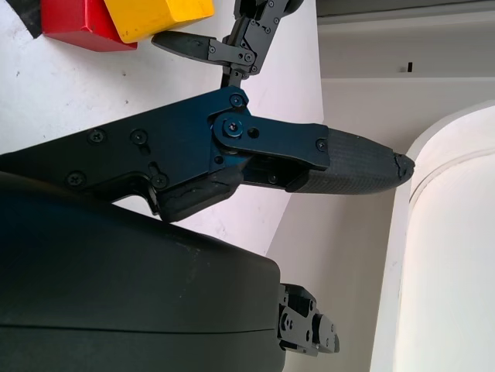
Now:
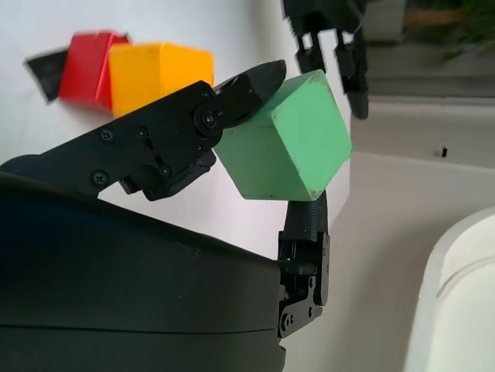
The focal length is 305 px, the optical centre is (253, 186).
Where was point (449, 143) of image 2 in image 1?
[415, 57]
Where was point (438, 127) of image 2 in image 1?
[404, 42]
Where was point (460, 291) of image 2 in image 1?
[428, 195]
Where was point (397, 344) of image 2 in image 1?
[376, 246]
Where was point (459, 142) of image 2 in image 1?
[425, 55]
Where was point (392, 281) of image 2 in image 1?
[369, 194]
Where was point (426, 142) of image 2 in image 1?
[393, 58]
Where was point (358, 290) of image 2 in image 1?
[339, 206]
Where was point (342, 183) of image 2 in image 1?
[316, 107]
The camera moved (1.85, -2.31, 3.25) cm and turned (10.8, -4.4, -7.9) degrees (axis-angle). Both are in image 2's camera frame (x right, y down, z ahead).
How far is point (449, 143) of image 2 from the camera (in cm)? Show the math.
In image 1: (415, 57)
Lens distortion: small
Corrected for the turn = (415, 57) rotated by (-10.8, 4.4, 7.9) degrees = (449, 140)
Disparity in y = 140 - 143 = -3 px, too small to triangulate
Depth by eye ≈ 162.0 cm
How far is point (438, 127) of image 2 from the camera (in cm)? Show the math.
In image 1: (404, 42)
Lens distortion: small
Corrected for the turn = (404, 42) rotated by (-10.8, 4.4, 7.9) degrees = (438, 125)
Disparity in y = 125 - 127 = -2 px, too small to triangulate
Depth by eye ≈ 176.6 cm
